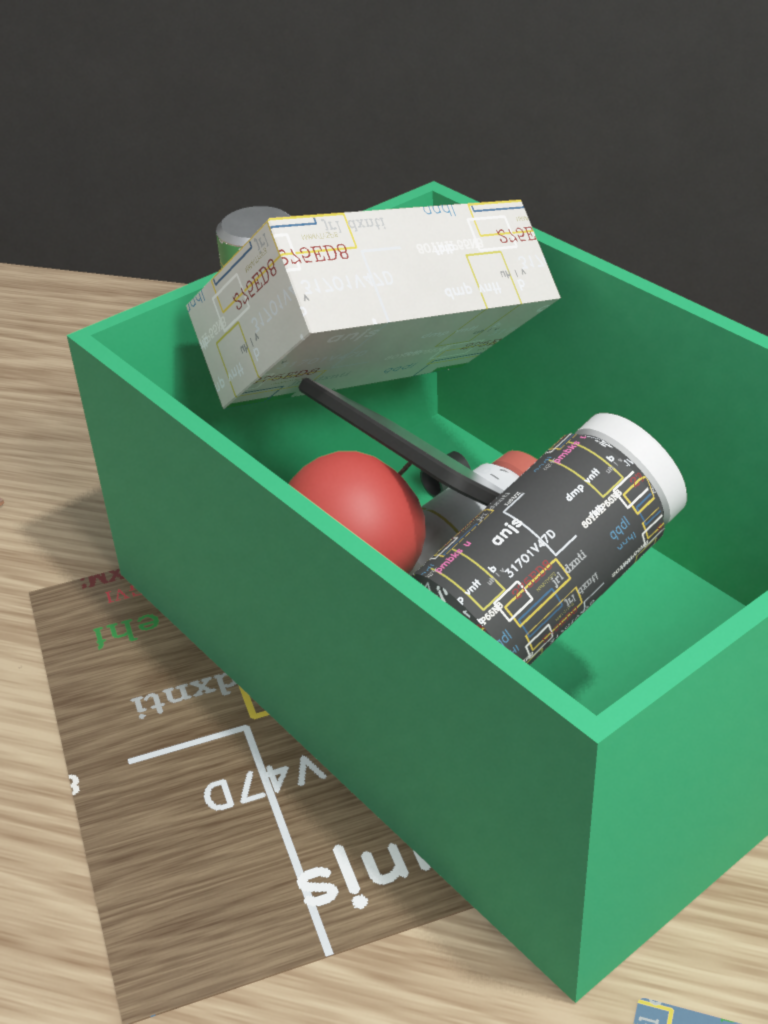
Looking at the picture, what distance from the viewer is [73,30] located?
1.196 m

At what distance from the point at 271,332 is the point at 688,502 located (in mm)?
265

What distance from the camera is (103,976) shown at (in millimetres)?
599

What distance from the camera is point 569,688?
716 mm

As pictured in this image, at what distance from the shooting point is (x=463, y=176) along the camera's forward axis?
1.176 m

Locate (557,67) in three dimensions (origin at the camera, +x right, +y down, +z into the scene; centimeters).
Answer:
(14.3, -36.5, 109.1)

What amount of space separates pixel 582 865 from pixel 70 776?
29.4cm

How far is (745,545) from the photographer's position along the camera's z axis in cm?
73.8

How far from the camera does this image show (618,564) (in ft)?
1.919

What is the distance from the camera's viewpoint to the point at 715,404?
708 millimetres

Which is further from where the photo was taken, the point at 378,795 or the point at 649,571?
the point at 649,571

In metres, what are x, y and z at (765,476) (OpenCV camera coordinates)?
(0.202, -0.019, 0.702)

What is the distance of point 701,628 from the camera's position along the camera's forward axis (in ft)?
2.452

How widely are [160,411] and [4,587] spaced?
8.72 inches

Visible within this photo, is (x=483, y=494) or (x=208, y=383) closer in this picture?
(x=483, y=494)

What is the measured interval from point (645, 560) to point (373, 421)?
0.229 metres
